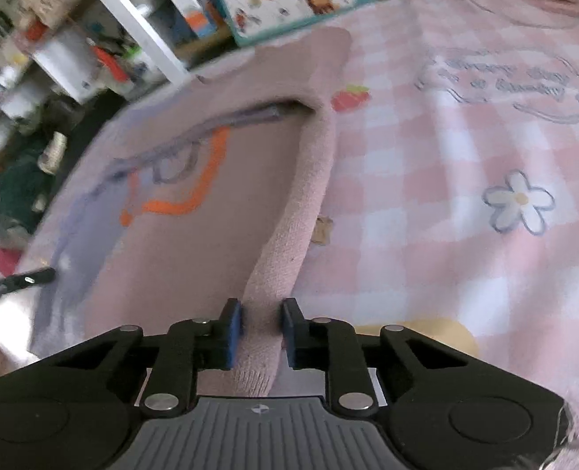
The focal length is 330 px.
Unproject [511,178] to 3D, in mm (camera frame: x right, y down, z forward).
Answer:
(129, -31, 158)

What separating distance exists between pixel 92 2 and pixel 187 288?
970 mm

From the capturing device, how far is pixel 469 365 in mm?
64

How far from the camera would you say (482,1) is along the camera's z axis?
10.95 inches

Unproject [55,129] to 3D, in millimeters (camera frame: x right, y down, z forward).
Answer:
(-556, -255, 620)

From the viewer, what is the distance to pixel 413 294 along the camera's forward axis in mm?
155

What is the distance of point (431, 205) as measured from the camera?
0.18 metres

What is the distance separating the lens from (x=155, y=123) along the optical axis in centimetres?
38.5

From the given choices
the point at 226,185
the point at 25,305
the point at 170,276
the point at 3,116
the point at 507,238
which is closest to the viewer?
the point at 507,238

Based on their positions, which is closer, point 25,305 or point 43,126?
point 25,305

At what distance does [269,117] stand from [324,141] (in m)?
0.09

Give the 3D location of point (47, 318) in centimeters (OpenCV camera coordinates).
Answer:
(-27.7, 10.0, 29.9)

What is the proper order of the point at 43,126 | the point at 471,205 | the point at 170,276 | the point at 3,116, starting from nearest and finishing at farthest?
the point at 471,205
the point at 170,276
the point at 43,126
the point at 3,116

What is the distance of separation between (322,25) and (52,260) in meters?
0.52

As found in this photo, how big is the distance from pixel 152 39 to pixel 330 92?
0.46 m

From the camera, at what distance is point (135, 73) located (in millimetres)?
661

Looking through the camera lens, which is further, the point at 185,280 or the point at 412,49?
the point at 412,49

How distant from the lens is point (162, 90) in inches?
23.57

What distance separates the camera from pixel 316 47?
0.31 meters

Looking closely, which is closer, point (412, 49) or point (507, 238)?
point (507, 238)

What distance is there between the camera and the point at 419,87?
235 millimetres

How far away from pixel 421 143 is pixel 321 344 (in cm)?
16.7

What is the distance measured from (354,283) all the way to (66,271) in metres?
0.35
